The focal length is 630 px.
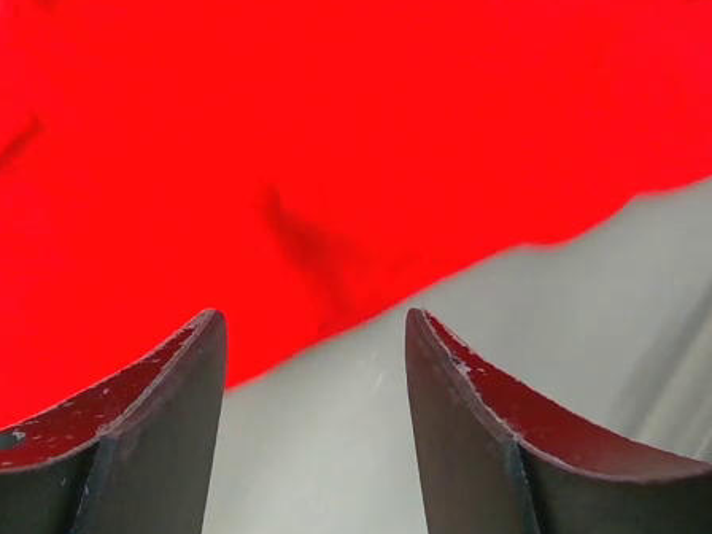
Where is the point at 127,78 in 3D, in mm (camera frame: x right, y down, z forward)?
(-76, -63, 202)

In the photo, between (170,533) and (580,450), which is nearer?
(580,450)

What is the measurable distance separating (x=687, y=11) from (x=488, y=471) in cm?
21.7

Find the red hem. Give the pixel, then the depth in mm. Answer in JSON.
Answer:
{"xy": [455, 263], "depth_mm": 227}

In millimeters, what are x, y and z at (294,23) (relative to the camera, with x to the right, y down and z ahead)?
(-21, -83, 207)

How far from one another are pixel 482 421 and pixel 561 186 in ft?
0.520

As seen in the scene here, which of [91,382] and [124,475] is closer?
[124,475]

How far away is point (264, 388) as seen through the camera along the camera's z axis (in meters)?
0.227

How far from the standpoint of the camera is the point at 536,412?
0.090 m

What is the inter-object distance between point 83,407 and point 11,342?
0.485 ft

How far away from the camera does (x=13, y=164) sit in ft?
0.663

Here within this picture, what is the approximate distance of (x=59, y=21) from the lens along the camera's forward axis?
7.79 inches

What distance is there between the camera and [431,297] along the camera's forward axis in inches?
9.04

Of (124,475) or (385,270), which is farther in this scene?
(385,270)

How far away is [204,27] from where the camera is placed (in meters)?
0.203

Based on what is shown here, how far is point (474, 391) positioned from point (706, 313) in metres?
0.185

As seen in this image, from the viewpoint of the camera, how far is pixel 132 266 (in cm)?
21.2

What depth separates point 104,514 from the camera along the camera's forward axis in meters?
0.066
